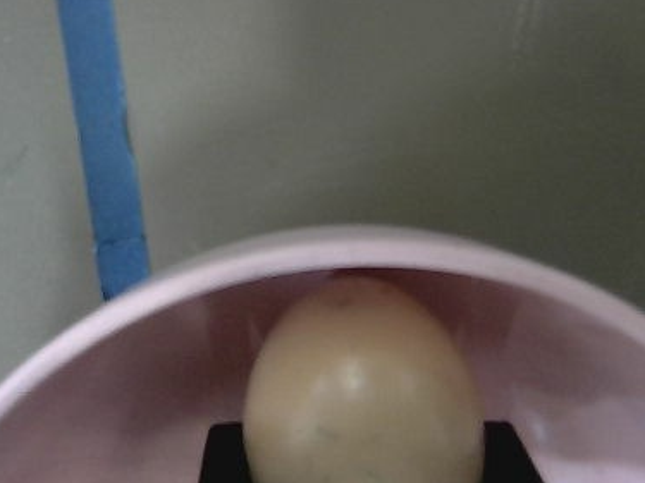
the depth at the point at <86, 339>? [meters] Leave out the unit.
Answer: 0.136
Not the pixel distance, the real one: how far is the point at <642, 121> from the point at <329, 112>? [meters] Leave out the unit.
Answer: 0.062
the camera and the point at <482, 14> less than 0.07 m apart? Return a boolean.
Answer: False
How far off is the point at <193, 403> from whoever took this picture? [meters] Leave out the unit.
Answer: 0.156
